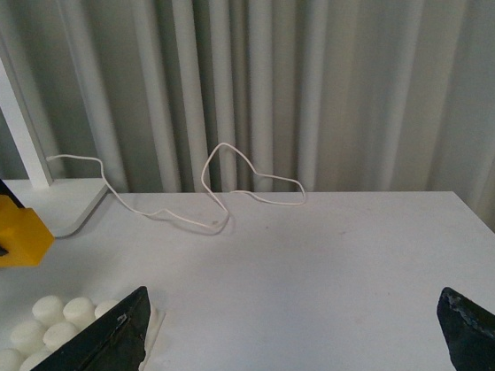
- the yellow block at pixel (16, 228) range from camera: 10 in
